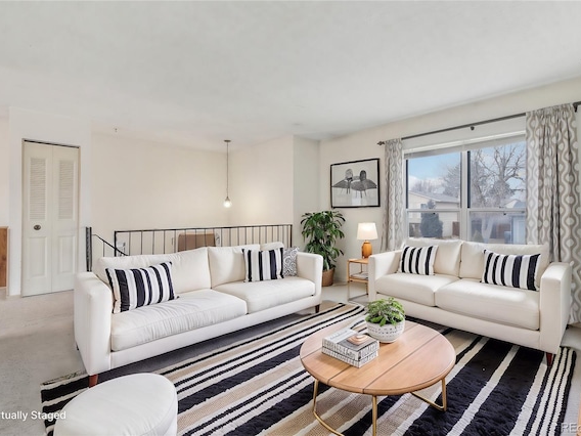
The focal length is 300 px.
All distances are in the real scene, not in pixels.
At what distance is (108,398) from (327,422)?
114 centimetres

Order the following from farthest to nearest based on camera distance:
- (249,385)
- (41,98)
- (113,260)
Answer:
(41,98) > (113,260) > (249,385)

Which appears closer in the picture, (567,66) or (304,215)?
(567,66)

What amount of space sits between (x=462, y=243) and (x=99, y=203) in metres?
5.71

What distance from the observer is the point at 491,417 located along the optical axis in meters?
1.74

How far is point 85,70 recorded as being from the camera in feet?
9.71

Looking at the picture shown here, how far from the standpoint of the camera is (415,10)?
2048 millimetres

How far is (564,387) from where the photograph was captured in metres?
2.00

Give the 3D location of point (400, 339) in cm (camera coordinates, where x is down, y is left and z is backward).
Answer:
(82, -74, -202)

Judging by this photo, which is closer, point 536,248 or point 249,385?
point 249,385

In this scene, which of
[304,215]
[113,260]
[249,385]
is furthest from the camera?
[304,215]

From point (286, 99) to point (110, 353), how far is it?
3082mm

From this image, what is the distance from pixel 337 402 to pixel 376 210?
3.45 metres

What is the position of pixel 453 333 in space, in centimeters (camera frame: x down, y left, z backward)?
(114, -162, -296)

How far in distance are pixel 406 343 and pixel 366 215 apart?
10.6ft

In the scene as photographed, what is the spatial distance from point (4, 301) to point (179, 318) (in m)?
3.35

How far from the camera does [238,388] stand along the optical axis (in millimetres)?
2079

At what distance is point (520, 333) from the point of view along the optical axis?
2429mm

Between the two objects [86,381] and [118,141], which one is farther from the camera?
[118,141]

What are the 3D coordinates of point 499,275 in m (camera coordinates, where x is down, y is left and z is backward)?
(0.56, -2.03, -2.89)

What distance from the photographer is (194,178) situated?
6587 millimetres

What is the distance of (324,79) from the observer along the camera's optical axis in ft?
10.3

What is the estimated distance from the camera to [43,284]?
177 inches
